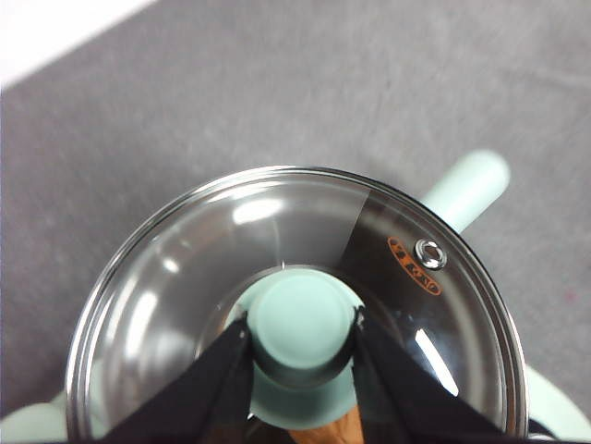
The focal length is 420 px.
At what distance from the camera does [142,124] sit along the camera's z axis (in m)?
0.404

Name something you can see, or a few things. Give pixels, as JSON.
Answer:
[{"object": "glass lid", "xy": [277, 251]}]

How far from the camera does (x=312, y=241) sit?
18.8 cm

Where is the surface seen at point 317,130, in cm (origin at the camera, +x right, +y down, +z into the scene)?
(1.4, -8.9, 40.9)

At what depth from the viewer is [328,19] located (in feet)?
1.607

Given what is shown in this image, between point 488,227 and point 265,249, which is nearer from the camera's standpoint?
point 265,249

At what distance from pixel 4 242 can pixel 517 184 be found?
446mm

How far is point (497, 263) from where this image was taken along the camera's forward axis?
34.9 centimetres

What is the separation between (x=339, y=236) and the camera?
0.189m

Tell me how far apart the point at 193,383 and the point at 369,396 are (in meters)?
0.035

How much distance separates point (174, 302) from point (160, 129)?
0.273 metres

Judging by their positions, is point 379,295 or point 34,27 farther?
point 34,27

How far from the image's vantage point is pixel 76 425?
0.139 meters

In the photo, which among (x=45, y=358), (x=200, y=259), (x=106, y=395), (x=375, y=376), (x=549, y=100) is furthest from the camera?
(x=549, y=100)

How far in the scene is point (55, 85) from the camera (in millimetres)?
425

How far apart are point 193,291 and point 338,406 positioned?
0.082 meters

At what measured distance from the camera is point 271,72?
444 millimetres

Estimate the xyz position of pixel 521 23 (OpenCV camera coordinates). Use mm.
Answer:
(259, -235, 498)
